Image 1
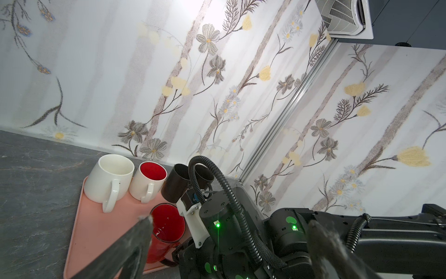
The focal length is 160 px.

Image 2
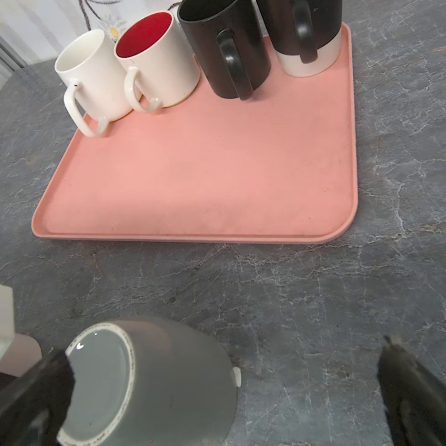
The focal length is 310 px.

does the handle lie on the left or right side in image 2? Right.
